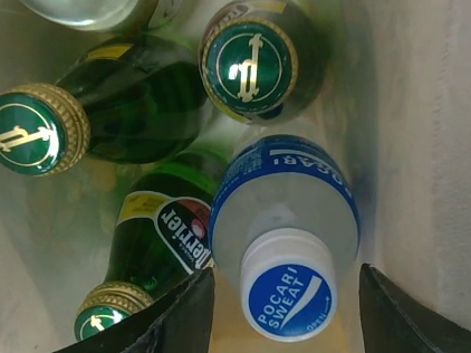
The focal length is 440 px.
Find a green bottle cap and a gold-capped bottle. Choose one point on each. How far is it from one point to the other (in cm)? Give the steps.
Green bottle cap: at (250, 59), depth ≈ 12.3 cm
Gold-capped bottle: at (131, 104), depth ≈ 18.2 cm
Difference across the image ≈ 5.6 cm
Depth difference = 18.2 - 12.3 = 5.9 cm
Straight-line distance = sqrt(difference across the image^2 + depth difference^2) = sqrt(5.6^2 + 5.9^2) = 8.1 cm
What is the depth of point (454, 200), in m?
0.084
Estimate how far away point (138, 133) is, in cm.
19.5
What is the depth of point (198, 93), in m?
0.242
